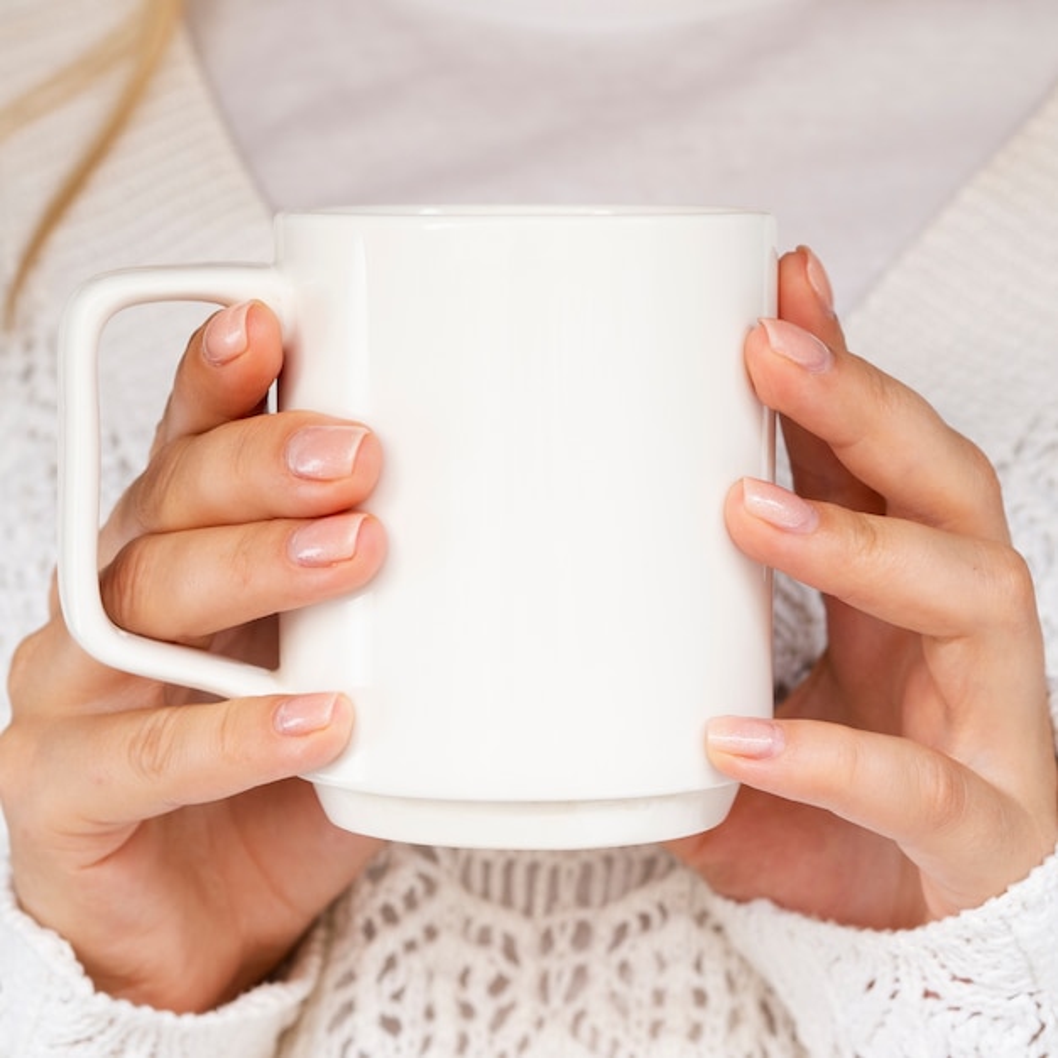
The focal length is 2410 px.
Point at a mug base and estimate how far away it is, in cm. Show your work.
Pixel: (528, 818)
Endpoints: (332, 818), (724, 818)
Size in the image = 724 - 332 = 392 px
True size ≈ 6.6 cm
Distance from the camera = focal length × true size / size in the image = 2410 × 6.6 / 392 = 40.6 cm
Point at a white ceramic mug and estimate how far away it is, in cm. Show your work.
Pixel: (501, 507)
Endpoints: (409, 208), (597, 842)
Size in the image = √((597 - 409)² + (842 - 208)²) = 661 px
True size ≈ 10.9 cm
Distance from the camera = focal length × true size / size in the image = 2410 × 10.9 / 661 = 39.7 cm
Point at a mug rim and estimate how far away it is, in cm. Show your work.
Pixel: (523, 210)
Endpoints: (279, 213), (769, 213)
Size in the image = 769 - 279 = 490 px
True size ≈ 8.3 cm
Distance from the camera = focal length × true size / size in the image = 2410 × 8.3 / 490 = 40.8 cm
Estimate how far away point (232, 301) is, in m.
0.41
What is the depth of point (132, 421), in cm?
58.2
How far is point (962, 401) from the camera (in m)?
0.56
